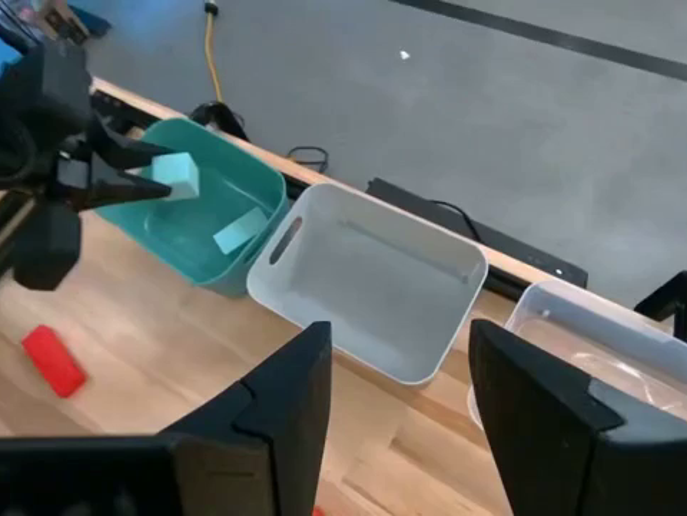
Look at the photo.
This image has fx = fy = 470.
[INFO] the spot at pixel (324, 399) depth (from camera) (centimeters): 9.0
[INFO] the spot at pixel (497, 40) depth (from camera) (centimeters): 181.7
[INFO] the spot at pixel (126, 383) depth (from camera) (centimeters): 51.4
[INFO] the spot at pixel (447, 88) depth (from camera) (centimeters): 176.6
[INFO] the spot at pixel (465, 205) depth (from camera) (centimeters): 154.2
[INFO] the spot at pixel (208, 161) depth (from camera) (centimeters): 57.8
